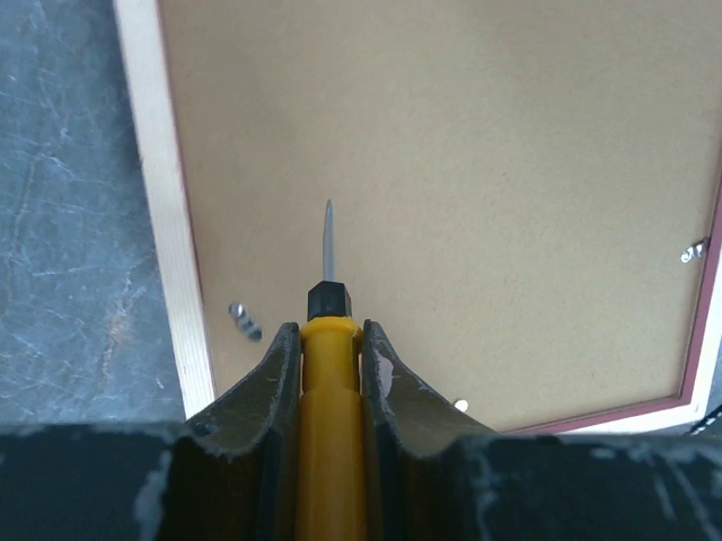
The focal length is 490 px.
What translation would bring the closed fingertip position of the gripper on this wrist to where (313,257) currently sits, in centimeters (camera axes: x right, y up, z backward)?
(-1.6, 2.6, -9.7)

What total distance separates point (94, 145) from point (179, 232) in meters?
0.053

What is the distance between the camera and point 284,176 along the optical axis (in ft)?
0.756

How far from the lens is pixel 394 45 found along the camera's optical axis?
0.744 feet

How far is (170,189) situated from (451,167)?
0.138 metres

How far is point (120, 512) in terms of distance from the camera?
0.029m

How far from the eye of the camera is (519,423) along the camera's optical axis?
1.041ft

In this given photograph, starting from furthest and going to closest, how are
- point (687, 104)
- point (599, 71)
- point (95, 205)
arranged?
point (687, 104)
point (599, 71)
point (95, 205)

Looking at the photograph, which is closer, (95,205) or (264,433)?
(264,433)

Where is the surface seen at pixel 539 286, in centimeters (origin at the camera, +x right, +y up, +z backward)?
(10.4, -1.0, -28.9)

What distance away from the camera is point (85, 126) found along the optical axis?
8.22 inches

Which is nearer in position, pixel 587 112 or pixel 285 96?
pixel 285 96

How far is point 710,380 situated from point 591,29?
0.259 meters

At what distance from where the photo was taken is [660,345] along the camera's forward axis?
0.335 meters

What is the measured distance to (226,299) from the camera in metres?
0.240

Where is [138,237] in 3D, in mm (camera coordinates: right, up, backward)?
(-106, 16, -228)

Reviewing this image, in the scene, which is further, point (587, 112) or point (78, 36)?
point (587, 112)

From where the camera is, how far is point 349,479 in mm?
88

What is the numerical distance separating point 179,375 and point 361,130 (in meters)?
0.152

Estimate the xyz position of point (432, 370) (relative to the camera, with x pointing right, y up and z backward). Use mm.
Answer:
(41, -58, -286)

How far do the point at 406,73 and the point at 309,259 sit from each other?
0.331 feet

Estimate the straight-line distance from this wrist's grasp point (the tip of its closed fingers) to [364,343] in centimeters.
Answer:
2.7

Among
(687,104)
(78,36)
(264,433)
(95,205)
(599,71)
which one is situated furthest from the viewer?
(687,104)

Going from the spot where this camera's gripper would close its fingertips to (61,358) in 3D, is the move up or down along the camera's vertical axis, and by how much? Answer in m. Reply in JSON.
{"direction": "down", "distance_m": 0.025}

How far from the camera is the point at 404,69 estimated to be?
231mm

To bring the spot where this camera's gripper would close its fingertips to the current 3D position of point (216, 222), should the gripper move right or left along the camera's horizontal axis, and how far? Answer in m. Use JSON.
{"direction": "left", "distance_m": 0.060}

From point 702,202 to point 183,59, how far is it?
0.308m
